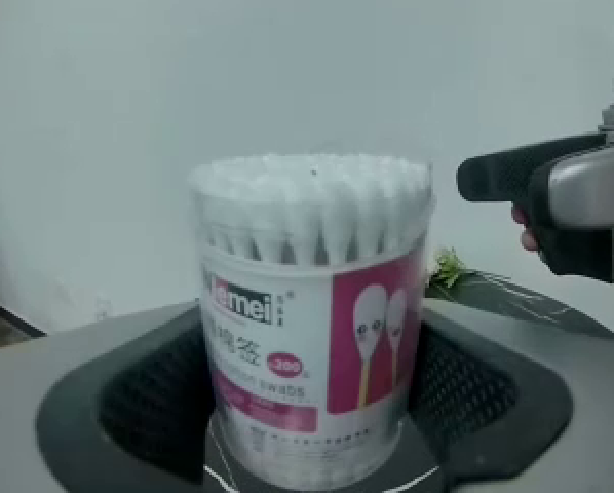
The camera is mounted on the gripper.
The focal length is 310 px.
[INFO] further back: the spot at (29, 208) or the spot at (97, 173): spot at (29, 208)
[INFO] the spot at (536, 15) observed depth (meters): 0.57
[INFO] the spot at (317, 62) depth (from camera) (meters): 0.73
[INFO] measured depth of the spot at (157, 192) (meters): 0.97
[INFO] less depth (the spot at (109, 298) vs the spot at (399, 72)): spot at (399, 72)
[INFO] the spot at (29, 208) / the spot at (399, 72) distance (meters): 1.65
[INFO] direct distance the spot at (97, 173)–the spot at (109, 298) (meters): 0.51
